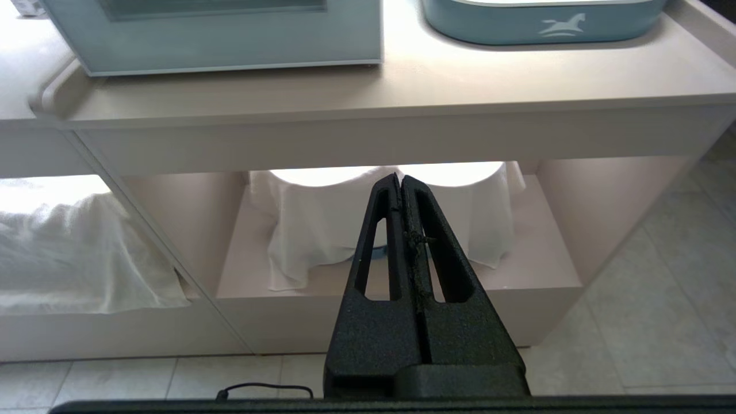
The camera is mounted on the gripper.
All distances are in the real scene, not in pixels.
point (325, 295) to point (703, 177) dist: 64 inches
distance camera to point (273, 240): 34 inches
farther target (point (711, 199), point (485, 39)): Point (711, 199)
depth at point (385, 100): 17 inches
